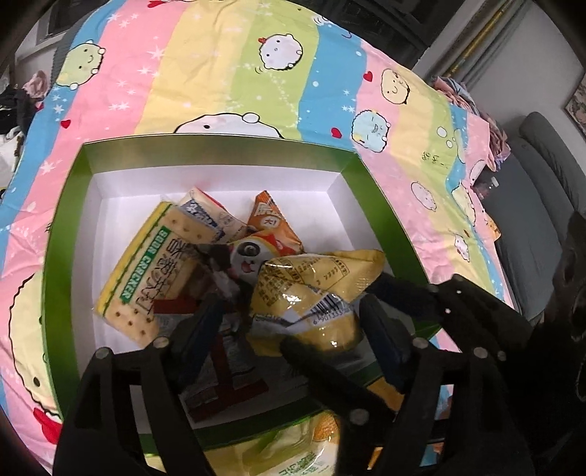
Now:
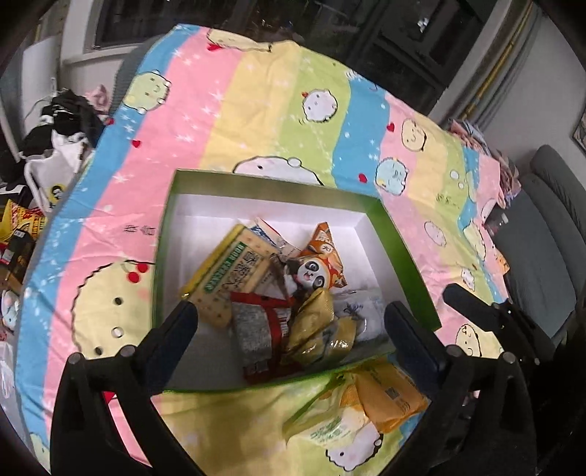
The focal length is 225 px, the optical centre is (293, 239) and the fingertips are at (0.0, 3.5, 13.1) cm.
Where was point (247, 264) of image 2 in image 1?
[172, 257]
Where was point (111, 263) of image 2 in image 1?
[33, 274]
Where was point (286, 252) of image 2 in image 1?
[232, 232]
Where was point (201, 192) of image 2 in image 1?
[121, 167]
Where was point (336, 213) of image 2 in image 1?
[302, 174]
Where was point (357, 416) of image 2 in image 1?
[336, 449]
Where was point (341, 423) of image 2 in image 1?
[317, 459]
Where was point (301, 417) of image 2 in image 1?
[266, 450]
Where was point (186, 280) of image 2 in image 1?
[101, 288]
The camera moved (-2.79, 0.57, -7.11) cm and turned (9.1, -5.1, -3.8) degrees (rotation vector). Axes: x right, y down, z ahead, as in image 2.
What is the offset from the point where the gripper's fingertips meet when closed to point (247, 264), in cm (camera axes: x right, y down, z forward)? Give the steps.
Same point in image 1: (172, 257)
Lens distortion: too large to triangulate
Depth by eye: about 21.4 cm
Right of the camera = (x - centre x) * depth / focal length = (247 - 293) * 21.4 / 225 = -4.4 cm
Down from the camera = (y - centre y) * depth / focal length = (264 - 239) * 21.4 / 225 = 2.4 cm
Offset = (right, down, depth) - fingertips = (-4.4, 2.4, 21.4) - (0.0, 3.5, 13.1) = (-4.4, -1.1, 8.3) cm
If I closed now, would that point be between the fingertips? no
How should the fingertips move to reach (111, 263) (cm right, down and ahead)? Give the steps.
Same point in image 1: (33, 274)
Lens distortion: too large to triangulate
Depth by eye: about 17.1 cm
Right of the camera: about -18.4 cm
Down from the camera: about 2.4 cm
Offset = (right, down, depth) - fingertips = (-18.4, 2.4, 17.1) - (0.0, 3.5, 13.1) = (-18.4, -1.1, 4.0) cm
If I closed now, would that point be between the fingertips? no
